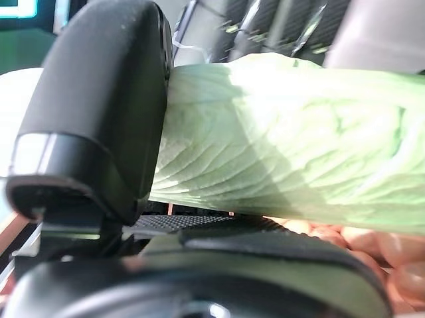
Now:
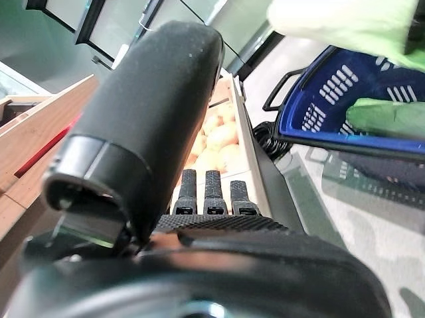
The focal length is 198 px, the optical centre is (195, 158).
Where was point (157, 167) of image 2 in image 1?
on the gripper
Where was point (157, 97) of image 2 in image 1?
moved
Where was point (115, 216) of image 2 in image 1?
on the gripper
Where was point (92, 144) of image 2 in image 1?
moved
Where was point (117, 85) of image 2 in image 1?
moved
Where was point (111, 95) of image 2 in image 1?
moved
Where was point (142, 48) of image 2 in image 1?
moved
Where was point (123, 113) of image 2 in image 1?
moved
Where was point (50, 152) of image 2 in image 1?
hidden
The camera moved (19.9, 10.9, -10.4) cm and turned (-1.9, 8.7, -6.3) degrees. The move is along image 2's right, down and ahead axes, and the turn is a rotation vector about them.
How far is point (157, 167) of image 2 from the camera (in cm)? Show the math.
Same point in image 1: it moves with the camera, so can't triangulate
Estimated depth ≈ 5.8 cm
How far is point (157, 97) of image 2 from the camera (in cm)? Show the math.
Same point in image 1: it moved, so can't triangulate
Estimated depth ≈ 6.2 cm
